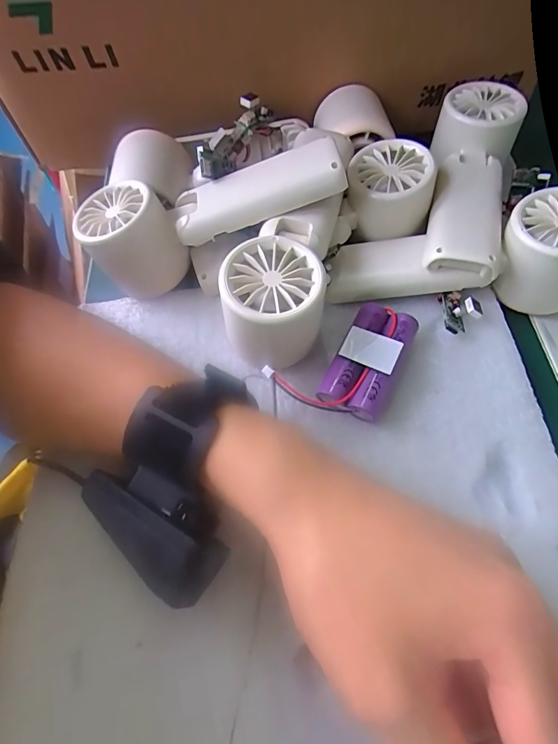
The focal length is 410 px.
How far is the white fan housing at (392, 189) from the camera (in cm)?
26.9
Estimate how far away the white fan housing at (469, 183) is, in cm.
27.8
